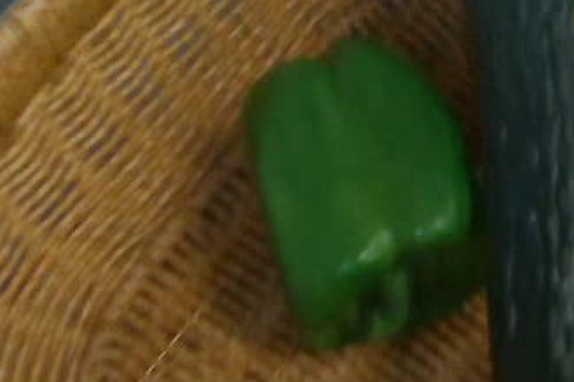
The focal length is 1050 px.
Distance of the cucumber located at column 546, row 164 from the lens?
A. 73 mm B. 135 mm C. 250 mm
C
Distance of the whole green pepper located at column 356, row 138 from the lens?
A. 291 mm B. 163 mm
A
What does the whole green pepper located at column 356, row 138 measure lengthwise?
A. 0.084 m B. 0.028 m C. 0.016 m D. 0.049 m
A
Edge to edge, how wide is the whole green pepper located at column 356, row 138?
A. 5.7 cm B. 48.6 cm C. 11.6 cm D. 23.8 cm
A
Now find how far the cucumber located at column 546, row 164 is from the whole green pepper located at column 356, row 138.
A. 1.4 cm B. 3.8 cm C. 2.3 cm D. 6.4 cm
D
